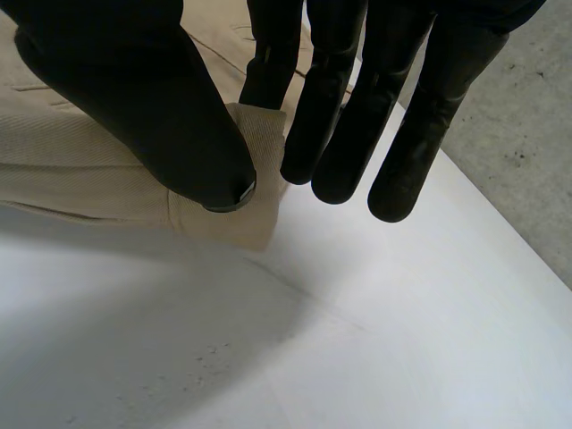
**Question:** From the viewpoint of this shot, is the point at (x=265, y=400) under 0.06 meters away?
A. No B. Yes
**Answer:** A. No

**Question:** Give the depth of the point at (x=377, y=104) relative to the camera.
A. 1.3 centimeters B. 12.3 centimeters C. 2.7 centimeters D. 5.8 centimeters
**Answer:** B. 12.3 centimeters

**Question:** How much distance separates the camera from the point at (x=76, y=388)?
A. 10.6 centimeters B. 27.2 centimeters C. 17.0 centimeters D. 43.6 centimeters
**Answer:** A. 10.6 centimeters

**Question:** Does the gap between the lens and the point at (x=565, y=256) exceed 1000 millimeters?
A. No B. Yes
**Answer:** A. No

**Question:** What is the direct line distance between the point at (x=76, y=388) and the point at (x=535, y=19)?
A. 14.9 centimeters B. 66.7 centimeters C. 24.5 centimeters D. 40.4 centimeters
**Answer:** B. 66.7 centimeters

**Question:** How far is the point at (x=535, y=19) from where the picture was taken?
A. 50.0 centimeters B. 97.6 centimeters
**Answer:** A. 50.0 centimeters

